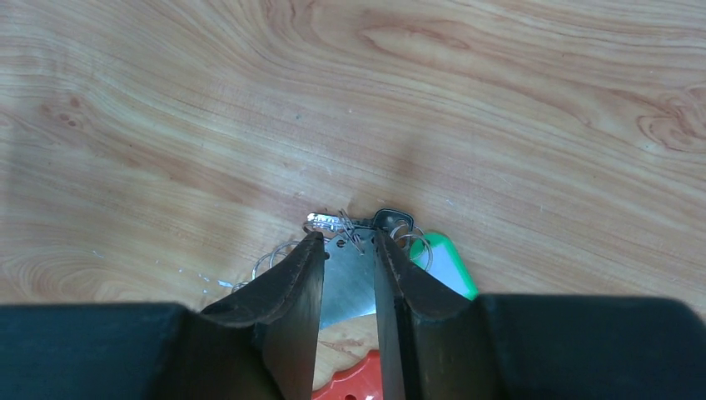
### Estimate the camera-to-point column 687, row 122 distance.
5.9 inches

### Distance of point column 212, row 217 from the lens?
7.5 inches

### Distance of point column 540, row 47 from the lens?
6.0 inches

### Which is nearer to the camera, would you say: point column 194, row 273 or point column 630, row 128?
point column 630, row 128

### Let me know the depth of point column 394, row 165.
6.7 inches

